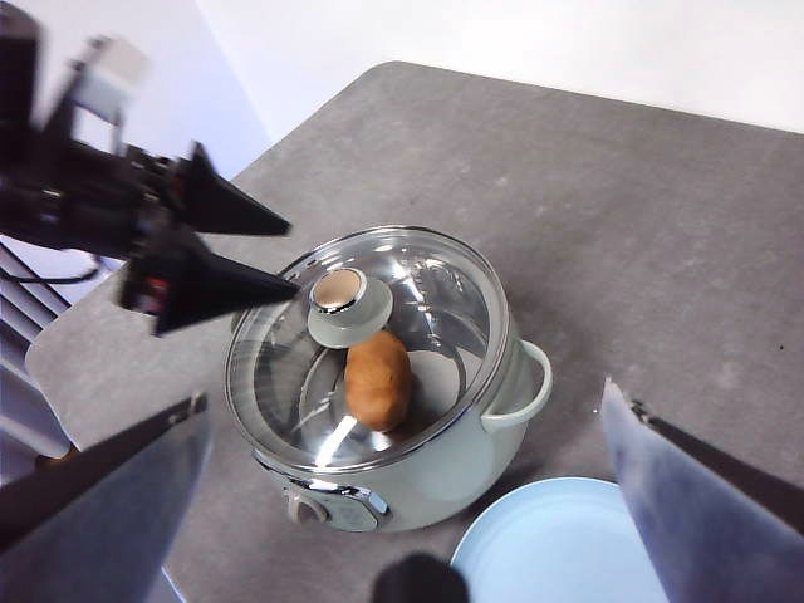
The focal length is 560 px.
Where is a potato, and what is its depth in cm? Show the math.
Location: (378, 376)
Edges: (344, 380), (411, 380)
Size in pixels = 411 - 344 = 67 px
Real size ≈ 5.8 cm
Distance from the camera = focal length × real size / size in pixels = 560 × 5.8 / 67 = 48.5 cm
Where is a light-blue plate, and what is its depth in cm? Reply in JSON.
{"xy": [557, 540], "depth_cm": 44.3}
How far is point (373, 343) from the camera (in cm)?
48.9
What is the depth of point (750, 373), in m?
0.489
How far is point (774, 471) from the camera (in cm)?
43.6
